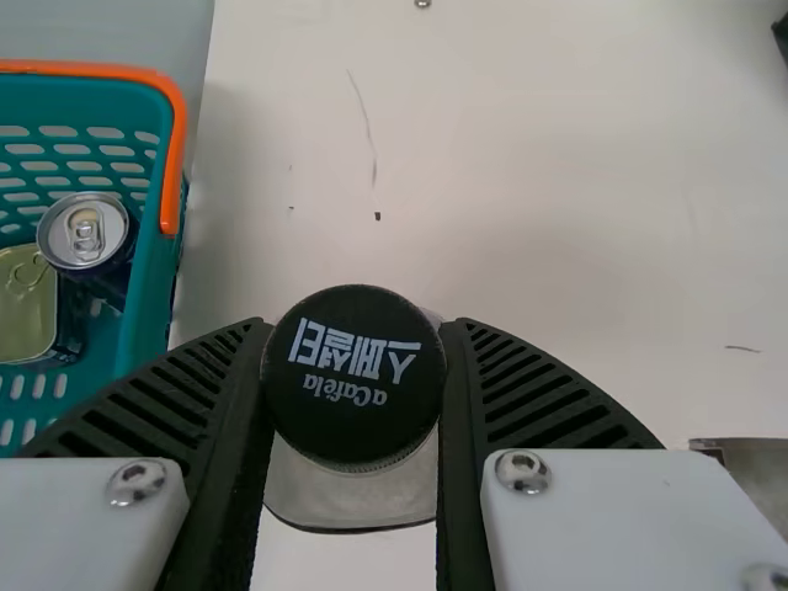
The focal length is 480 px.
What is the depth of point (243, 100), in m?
0.359
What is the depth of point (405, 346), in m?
0.102
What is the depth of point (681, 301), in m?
0.326
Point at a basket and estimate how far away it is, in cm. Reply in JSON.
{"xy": [83, 126], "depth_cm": 33.8}
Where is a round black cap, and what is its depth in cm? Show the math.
Location: (353, 362)
Endpoints: (336, 466), (369, 286)
Apparent span = sqrt((369 - 336)^2 + (466 - 286)^2) = 183 px
True span: about 3.9 cm
Depth = focal length * true span / apparent span = 480 * 3.9 / 183 = 10.2 cm
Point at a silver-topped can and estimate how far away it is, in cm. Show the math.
Location: (86, 237)
Endpoints: (72, 278), (122, 203)
Apparent span = sqrt((122 - 72)^2 + (278 - 203)^2) = 90 px
True span: about 5.5 cm
Depth = focal length * true span / apparent span = 480 * 5.5 / 90 = 29.3 cm
